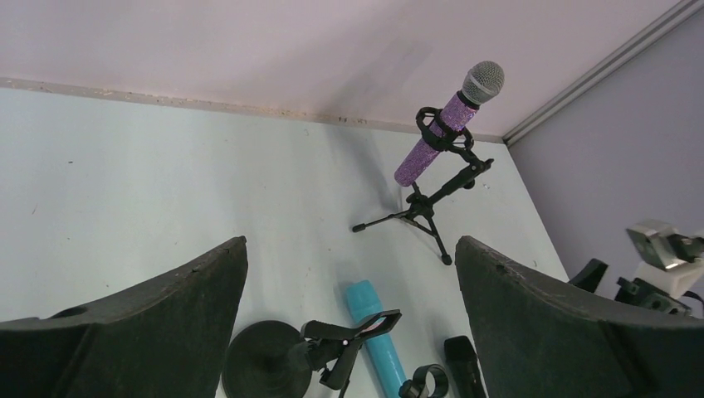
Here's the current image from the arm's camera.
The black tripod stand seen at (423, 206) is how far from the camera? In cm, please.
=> About 59.9 cm.
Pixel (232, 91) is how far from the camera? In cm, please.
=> About 58.3 cm.
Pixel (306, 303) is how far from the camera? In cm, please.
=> About 49.9 cm.
